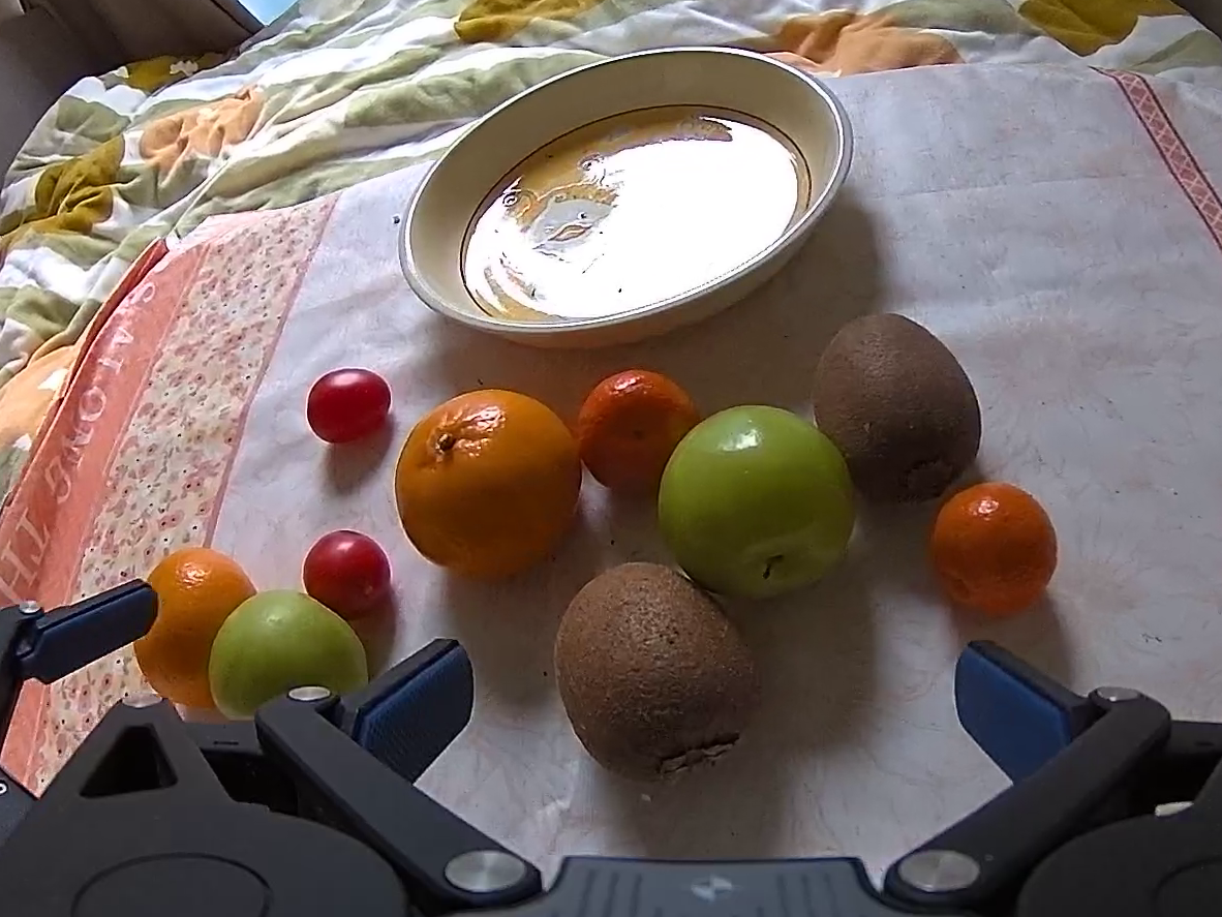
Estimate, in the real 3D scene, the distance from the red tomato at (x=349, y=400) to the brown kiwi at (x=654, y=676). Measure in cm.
18.6
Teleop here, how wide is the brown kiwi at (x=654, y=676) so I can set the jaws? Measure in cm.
4.9
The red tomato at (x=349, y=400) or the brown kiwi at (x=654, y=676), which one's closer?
brown kiwi
